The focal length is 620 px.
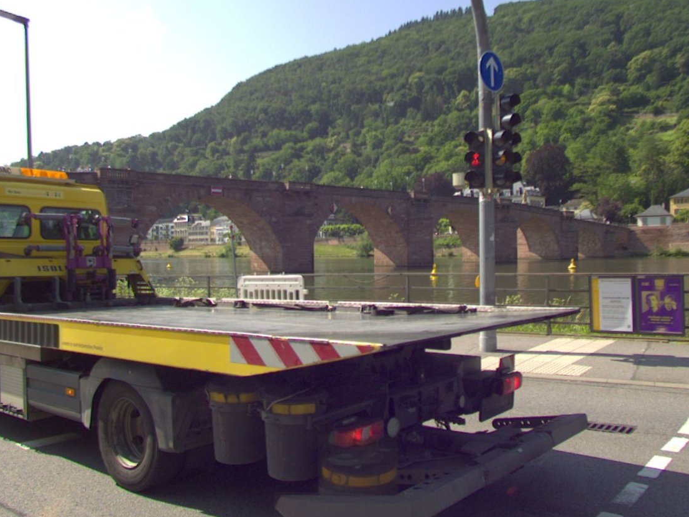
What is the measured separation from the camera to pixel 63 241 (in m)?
7.27

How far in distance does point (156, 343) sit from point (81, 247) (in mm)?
1552

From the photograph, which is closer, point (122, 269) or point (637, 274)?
point (122, 269)

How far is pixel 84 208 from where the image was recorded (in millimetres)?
6906

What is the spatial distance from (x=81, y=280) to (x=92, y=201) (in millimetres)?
1017

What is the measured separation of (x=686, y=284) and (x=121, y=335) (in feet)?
26.6

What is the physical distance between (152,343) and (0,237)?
6.90 ft

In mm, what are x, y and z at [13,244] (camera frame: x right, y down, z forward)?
(-3707, -156, 6821)

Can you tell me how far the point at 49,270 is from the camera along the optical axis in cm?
671

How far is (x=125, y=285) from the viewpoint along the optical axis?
728cm

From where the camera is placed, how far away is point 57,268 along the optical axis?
6.78 metres

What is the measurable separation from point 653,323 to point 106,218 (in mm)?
8219

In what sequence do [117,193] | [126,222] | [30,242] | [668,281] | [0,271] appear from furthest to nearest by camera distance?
[668,281]
[117,193]
[126,222]
[30,242]
[0,271]

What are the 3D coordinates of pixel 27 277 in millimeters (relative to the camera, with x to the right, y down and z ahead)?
(-3344, 199, 6431)

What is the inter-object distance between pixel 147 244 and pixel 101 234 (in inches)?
23.4

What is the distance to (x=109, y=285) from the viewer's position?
7.19 metres

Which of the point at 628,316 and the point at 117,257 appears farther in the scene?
the point at 628,316

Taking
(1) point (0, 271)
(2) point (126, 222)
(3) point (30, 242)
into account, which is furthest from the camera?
(2) point (126, 222)

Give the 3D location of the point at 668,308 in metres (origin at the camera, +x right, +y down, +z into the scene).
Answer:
(4.97, 0.74, 9.71)

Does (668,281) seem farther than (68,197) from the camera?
Yes

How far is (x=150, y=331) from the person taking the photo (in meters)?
7.86

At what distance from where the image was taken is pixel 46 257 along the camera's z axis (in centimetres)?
679

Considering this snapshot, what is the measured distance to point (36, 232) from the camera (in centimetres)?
713
